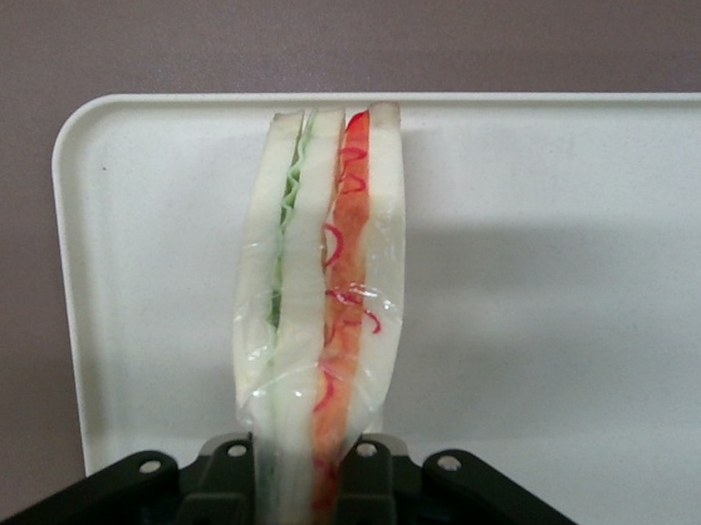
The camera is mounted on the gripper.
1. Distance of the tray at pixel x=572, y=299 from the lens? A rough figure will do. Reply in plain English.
9 inches.
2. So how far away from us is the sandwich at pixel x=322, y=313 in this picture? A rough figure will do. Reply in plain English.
It's roughly 5 inches from the lens.
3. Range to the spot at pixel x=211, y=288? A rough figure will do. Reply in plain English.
Roughly 9 inches.
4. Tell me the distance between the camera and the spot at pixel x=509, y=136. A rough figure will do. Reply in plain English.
Estimated at 9 inches.
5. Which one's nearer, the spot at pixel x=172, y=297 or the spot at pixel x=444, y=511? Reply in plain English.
The spot at pixel x=444, y=511, it seems.
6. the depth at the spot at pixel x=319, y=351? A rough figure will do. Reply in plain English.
Close to 5 inches.
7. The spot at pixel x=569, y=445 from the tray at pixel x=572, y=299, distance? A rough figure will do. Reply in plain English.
That's roughly 3 inches.
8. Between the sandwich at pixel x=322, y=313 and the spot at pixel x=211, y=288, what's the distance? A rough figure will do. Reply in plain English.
The distance is about 5 inches.
